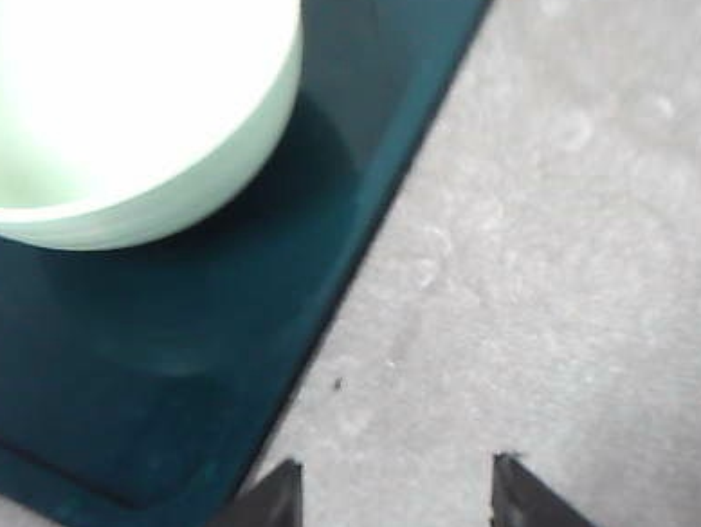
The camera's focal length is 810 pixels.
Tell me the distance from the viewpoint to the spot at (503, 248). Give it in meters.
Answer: 0.26 m
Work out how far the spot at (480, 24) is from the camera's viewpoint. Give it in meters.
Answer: 0.30 m
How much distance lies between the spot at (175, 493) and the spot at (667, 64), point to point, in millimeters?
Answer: 216 mm
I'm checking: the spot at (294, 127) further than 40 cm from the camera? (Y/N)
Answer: N
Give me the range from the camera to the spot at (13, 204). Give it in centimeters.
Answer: 27 cm
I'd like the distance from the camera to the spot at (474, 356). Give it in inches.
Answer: 10 in
